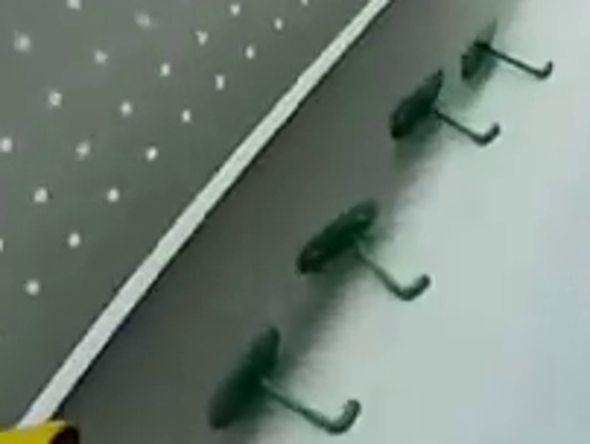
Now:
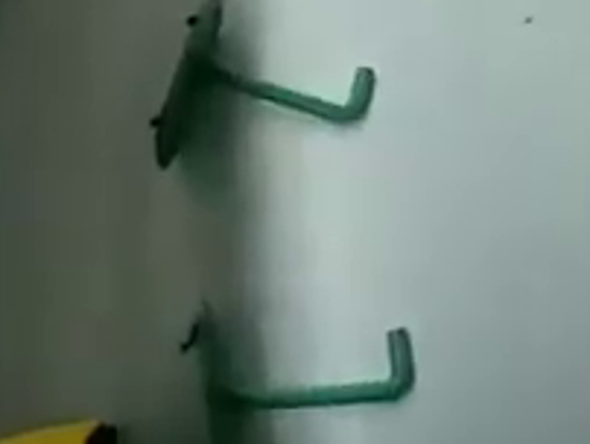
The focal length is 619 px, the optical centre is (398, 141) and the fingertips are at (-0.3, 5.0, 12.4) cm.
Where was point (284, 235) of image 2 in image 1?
[336, 331]
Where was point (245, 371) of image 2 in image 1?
[272, 376]
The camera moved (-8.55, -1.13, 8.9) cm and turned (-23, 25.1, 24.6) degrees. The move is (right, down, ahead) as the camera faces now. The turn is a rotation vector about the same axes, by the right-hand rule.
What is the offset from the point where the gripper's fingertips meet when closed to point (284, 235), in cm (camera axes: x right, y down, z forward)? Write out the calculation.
Same point in image 1: (336, 331)
Lens distortion: small
Without the rotation = (336, 331) rotated by (23, -25.1, -24.6) degrees = (88, 159)
Shift in x = 88 - 284 = -196 px
Pixels from centre = 88 - 398 = -310 px
Depth = (focal length * move right - pixels from centre * move ahead) / shift = (619 * (-8.55) - (-310) * 8.9) / (-196) = (-5292.45 - (-2759)) / (-196) = -2533.45 / (-196) = 12.9 cm
Right of the camera = (x - centre x) * depth / focal length = (284 - 398) * 12.9 / 619 = -2.4 cm
Down from the camera = (y - centre y) * depth / focal length = (235 - 141) * 12.9 / 619 = 2.0 cm
Offset = (right, down, depth) - fingertips = (-2.4, 2.0, 12.9) - (-0.3, 5.0, 12.4) = (-2.1, -3.0, 0.5) cm
Between the fingers? no
